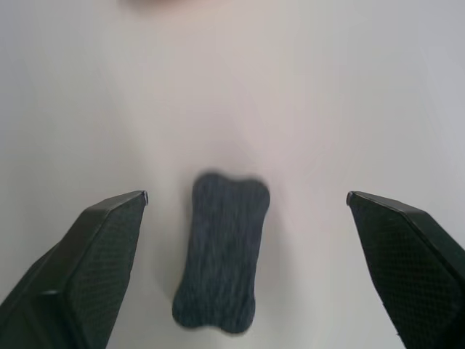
- The small black block: how long? Tell me briefly.
- Best guess, 0.07 meters.
- What's the minimum gripper opening that fits around the small black block? Tell me briefly.
- About 0.03 meters, judging by the image.
- How far away does the small black block sit from the point where this was shot? Tell me briefly.
- I'd estimate 0.12 meters.
